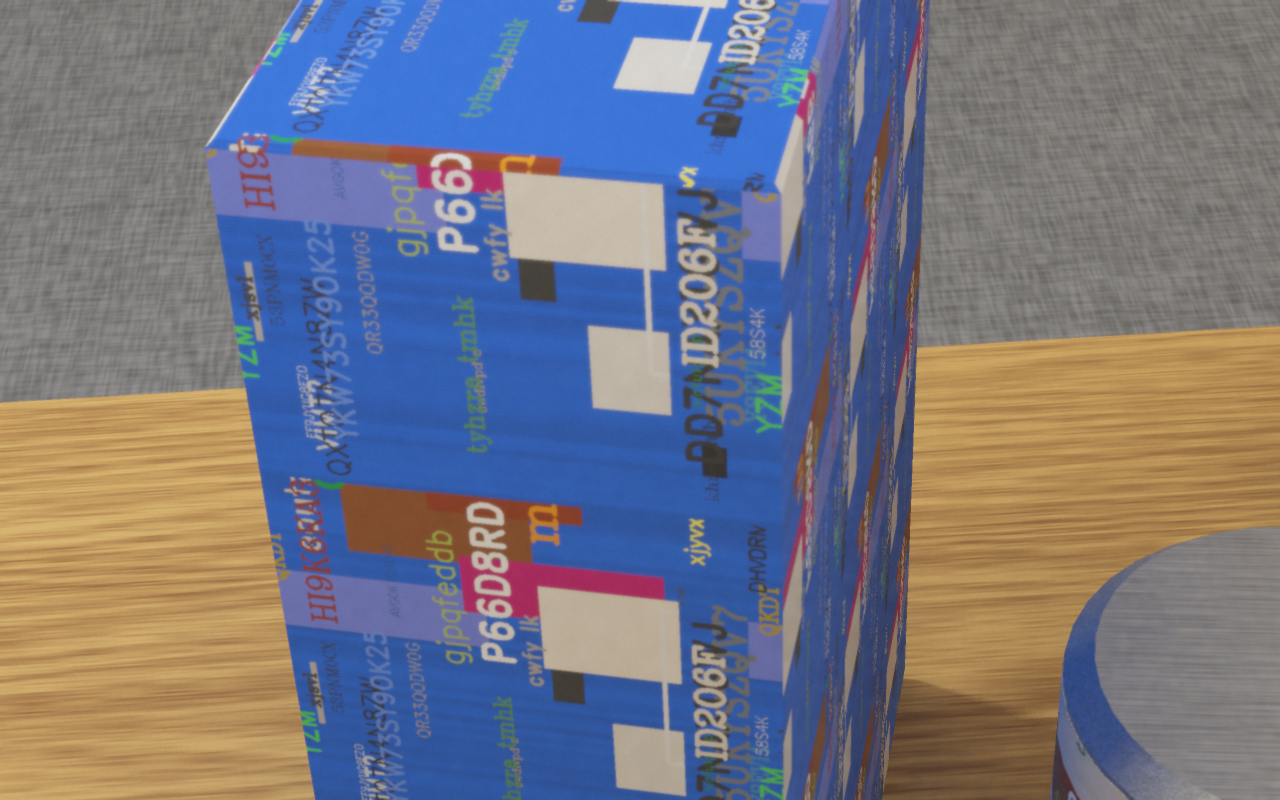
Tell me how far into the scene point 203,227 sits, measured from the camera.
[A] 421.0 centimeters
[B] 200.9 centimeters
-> B
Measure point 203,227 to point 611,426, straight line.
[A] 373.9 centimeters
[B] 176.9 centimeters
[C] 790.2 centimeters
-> B
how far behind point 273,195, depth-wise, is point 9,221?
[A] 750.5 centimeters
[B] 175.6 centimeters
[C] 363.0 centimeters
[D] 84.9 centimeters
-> B
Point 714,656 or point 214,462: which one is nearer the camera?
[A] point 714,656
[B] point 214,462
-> A
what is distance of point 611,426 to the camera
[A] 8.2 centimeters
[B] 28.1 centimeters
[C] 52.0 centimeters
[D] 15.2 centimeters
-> B
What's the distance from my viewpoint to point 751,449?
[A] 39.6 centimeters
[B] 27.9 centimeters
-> B
